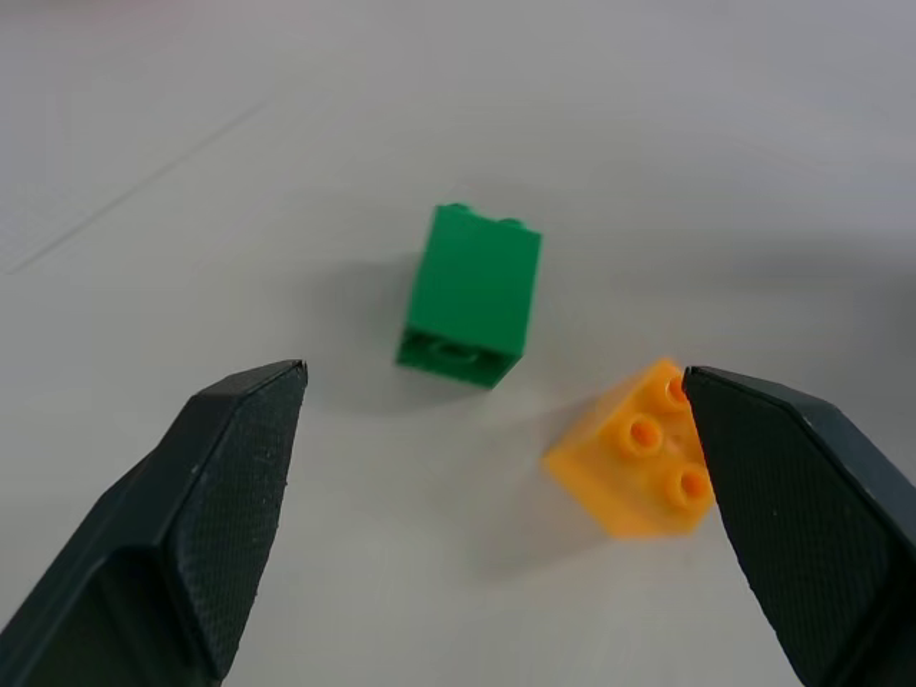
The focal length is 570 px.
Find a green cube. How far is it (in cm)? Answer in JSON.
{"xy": [473, 298], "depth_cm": 14.7}
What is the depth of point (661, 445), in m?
0.13
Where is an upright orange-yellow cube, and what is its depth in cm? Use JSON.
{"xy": [640, 452], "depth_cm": 13.1}
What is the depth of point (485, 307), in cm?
14.7
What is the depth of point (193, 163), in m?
0.19
